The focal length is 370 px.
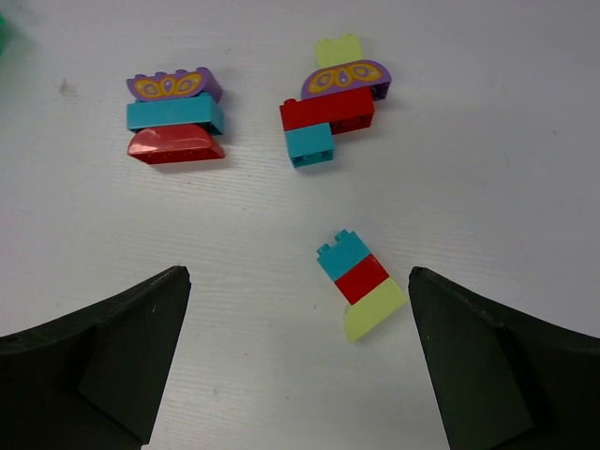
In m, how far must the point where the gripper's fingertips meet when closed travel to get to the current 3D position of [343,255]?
0.097

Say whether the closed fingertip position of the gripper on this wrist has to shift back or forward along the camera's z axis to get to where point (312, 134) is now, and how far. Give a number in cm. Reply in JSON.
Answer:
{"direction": "forward", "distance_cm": 10.2}

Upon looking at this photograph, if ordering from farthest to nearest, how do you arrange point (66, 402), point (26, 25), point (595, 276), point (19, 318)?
point (26, 25), point (19, 318), point (595, 276), point (66, 402)

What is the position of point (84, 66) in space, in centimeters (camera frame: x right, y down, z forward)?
(-17.7, -13.2, 30.6)

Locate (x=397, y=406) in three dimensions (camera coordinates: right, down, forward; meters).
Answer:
(0.071, 0.129, 0.259)

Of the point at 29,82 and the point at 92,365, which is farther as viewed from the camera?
the point at 29,82

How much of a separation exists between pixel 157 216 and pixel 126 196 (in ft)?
0.102

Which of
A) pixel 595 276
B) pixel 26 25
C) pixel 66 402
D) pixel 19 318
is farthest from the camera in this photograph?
pixel 26 25

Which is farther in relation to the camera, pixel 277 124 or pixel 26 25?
pixel 26 25

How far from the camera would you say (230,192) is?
0.933ft

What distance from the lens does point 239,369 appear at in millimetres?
272

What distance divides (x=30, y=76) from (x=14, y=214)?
11.8 centimetres

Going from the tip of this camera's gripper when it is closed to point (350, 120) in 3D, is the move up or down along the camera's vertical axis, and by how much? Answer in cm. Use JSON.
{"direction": "up", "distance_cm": 9.4}

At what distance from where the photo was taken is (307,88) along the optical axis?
25.4cm

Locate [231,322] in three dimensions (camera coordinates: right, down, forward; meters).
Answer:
(-0.049, 0.073, 0.275)

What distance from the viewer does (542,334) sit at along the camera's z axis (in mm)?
78

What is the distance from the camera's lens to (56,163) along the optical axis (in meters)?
0.301

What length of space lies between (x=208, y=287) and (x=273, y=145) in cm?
11.9

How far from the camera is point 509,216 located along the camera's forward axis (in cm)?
26.3

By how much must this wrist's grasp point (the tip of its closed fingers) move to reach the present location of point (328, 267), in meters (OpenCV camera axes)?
(0.021, 0.008, 0.092)

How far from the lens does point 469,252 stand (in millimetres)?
263

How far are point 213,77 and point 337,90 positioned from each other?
92 millimetres

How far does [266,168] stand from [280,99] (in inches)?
2.17

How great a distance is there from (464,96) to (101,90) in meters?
0.288

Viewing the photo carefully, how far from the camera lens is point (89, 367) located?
8.2 centimetres

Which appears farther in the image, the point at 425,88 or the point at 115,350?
the point at 425,88

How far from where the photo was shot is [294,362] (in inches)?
10.57
